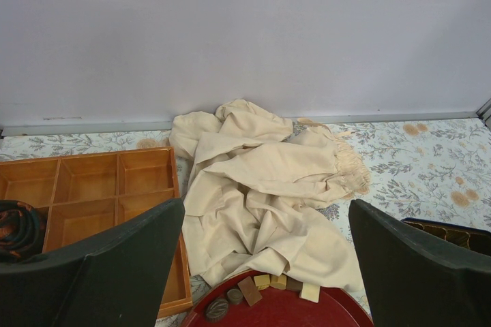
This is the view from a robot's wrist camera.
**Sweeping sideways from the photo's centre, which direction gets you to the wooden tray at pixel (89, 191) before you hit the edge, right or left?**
left

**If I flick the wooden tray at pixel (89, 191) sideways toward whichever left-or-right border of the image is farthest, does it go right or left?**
right

